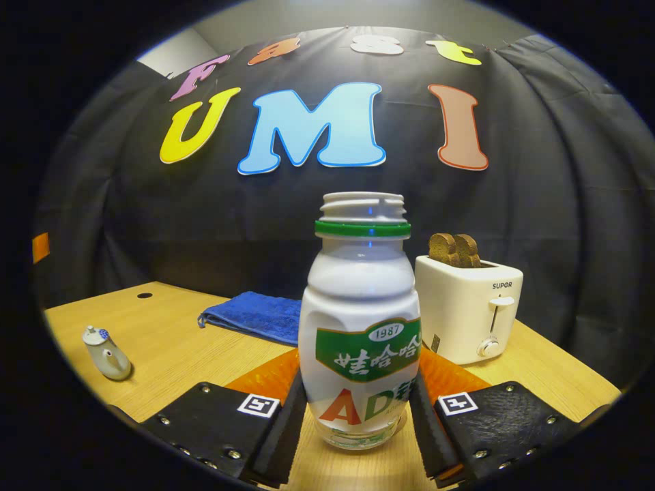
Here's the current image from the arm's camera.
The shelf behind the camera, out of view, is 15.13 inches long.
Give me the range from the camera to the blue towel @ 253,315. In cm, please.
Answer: 40.1
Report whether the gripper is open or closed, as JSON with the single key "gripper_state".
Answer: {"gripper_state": "open"}
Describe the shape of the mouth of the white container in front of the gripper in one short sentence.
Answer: The mouth is round, with a screw thread around it.
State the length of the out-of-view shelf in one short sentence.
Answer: The shelf is 15.13 inches long.
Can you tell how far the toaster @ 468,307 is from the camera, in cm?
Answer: 21.5
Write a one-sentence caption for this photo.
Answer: A gripper's view of a tabletop scene set against a dark curtain decorated with colorful letters.
